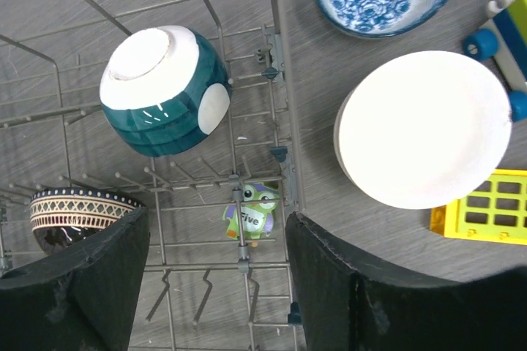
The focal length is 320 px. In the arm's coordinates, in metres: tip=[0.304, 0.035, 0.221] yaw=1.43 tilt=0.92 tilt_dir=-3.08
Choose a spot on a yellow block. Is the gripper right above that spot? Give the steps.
Yellow block: pixel (490, 206)
Spot straight below the gripper: (264, 200)
Gap right in the image ≈ 0.200 m
Gap up in the image ≈ -0.002 m
Image right, in the arm's axes = (cos(yaw), sin(yaw)) = (cos(1.43), sin(1.43)) = (0.140, 0.990)
Image up, in the arm's axes = (-sin(yaw), cos(yaw)) = (-0.990, 0.140)
Move = gap right · image right + gap up · image up = 0.200 · (0.140, 0.990) + (-0.002) · (-0.990, 0.140) = (0.030, 0.198) m
Target = tip + move = (0.304, 0.035) + (0.030, 0.198) = (0.334, 0.233) m
Length of the move = √(0.030² + 0.198²) = 0.200 m
Lined up (within 0.02 m)? 0.200 ≥ 0.02, so no
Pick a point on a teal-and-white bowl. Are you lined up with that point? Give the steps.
Teal-and-white bowl: pixel (161, 88)
Spot straight below the gripper: (264, 200)
Gap right in the image ≈ -0.060 m
Gap up in the image ≈ 0.085 m
Image right, in the arm's axes = (cos(yaw), sin(yaw)) = (cos(1.43), sin(1.43)) = (0.140, 0.990)
Image up, in the arm's axes = (-sin(yaw), cos(yaw)) = (-0.990, 0.140)
Move = gap right · image right + gap up · image up = -0.060 · (0.140, 0.990) + 0.085 · (-0.990, 0.140) = (-0.093, -0.047) m
Target = tip + move = (0.304, 0.035) + (-0.093, -0.047) = (0.211, -0.012) m
Length of the move = √((-0.093)² + (-0.047)²) = 0.104 m
Lined up (within 0.02 m)? 0.104 ≥ 0.02, so no
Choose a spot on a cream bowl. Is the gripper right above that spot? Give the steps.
Cream bowl: pixel (425, 128)
Spot straight below the gripper: (264, 200)
Gap right in the image ≈ 0.128 m
Gap up in the image ≈ 0.058 m
Image right, in the arm's axes = (cos(yaw), sin(yaw)) = (cos(1.43), sin(1.43)) = (0.140, 0.990)
Image up, in the arm's axes = (-sin(yaw), cos(yaw)) = (-0.990, 0.140)
Move = gap right · image right + gap up · image up = 0.128 · (0.140, 0.990) + 0.058 · (-0.990, 0.140) = (-0.040, 0.135) m
Target = tip + move = (0.304, 0.035) + (-0.040, 0.135) = (0.264, 0.170) m
Length of the move = √((-0.040)² + 0.135²) = 0.141 m
Lined up (within 0.02 m)? 0.141 ≥ 0.02, so no
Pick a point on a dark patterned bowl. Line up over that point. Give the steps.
Dark patterned bowl: pixel (81, 215)
Spot straight below the gripper: (264, 200)
Gap right in the image ≈ -0.147 m
Gap up in the image ≈ -0.011 m
Image right, in the arm's axes = (cos(yaw), sin(yaw)) = (cos(1.43), sin(1.43)) = (0.140, 0.990)
Image up, in the arm's axes = (-sin(yaw), cos(yaw)) = (-0.990, 0.140)
Move = gap right · image right + gap up · image up = -0.147 · (0.140, 0.990) + (-0.011) · (-0.990, 0.140) = (-0.010, -0.147) m
Target = tip + move = (0.304, 0.035) + (-0.010, -0.147) = (0.294, -0.112) m
Length of the move = √((-0.010)² + (-0.147)²) = 0.147 m
Lined up before moving (within 0.02 m)? 0.147 ≥ 0.02, so no
